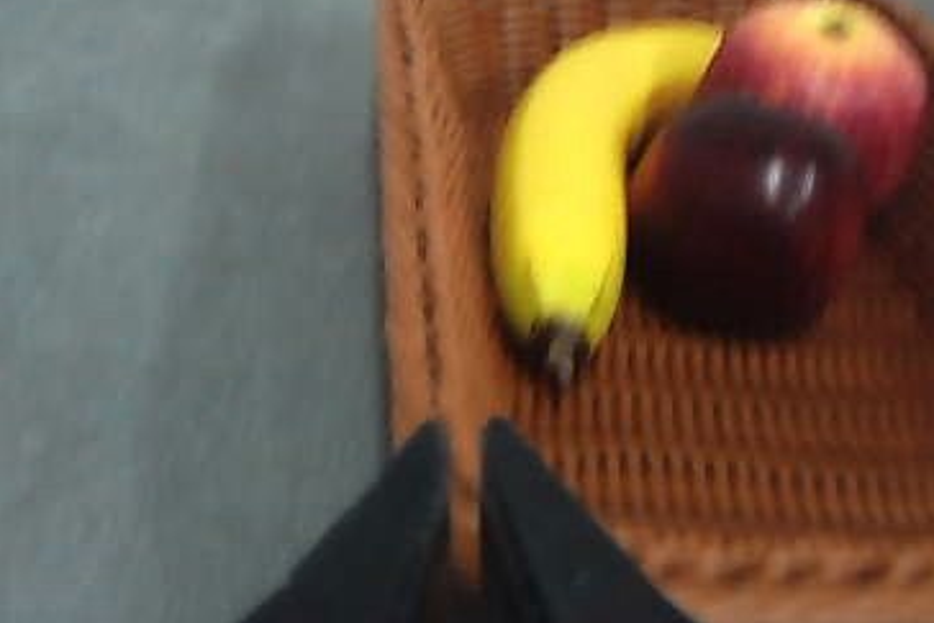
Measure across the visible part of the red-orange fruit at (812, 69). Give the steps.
Real size: about 6.6 cm
Opposite edges: (742, 19), (918, 144)
Size in pixels = sqrt((918 - 742)^2 + (144 - 19)^2) = 216 px
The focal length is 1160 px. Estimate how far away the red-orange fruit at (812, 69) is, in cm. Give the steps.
Distance from the camera = focal length * real size / size in pixels = 1160 * 6.6 / 216 = 35.4 cm
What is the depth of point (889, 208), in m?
0.392
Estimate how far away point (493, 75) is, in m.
0.439
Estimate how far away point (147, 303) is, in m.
0.339
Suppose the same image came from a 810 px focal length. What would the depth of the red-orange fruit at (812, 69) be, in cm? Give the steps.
Distance from the camera = focal length * real size / size in pixels = 810 * 6.6 / 216 = 24.8 cm
